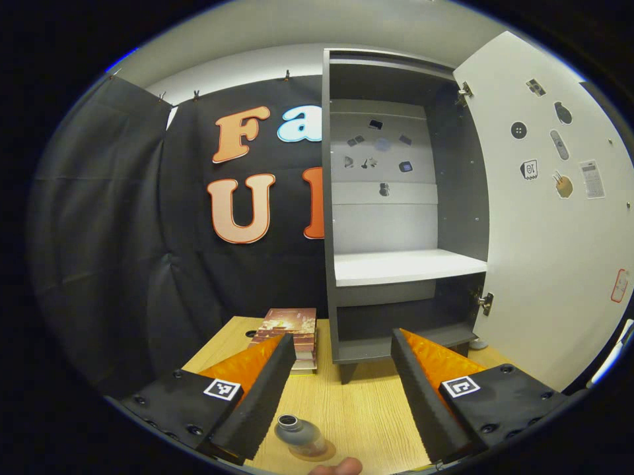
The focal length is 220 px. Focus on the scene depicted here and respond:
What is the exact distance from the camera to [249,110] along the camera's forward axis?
82.7 centimetres

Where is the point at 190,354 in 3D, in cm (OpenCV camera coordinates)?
(-64.9, 64.3, 75.2)

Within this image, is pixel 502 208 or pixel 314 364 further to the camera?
pixel 314 364

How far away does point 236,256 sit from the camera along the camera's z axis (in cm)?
85.7

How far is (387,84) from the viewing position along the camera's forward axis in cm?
46.0

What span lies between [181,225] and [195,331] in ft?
1.932

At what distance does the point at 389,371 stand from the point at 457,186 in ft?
2.025

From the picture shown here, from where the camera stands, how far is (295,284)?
0.839 m

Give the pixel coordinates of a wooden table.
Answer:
(354, 409)

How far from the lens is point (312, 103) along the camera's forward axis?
2.655ft

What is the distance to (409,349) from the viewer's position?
0.104 metres

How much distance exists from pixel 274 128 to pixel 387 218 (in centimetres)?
67.2

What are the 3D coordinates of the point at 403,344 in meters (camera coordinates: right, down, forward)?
(0.054, 0.079, 0.112)

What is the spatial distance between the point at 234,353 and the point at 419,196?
2.780 ft

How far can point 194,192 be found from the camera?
2.865ft

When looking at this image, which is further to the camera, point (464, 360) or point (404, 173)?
point (404, 173)

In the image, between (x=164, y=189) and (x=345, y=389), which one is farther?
(x=164, y=189)

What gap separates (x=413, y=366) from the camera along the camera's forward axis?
8.5cm

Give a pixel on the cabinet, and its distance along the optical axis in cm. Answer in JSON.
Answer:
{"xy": [393, 198], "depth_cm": 62.5}

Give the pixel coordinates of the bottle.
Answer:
[298, 436]
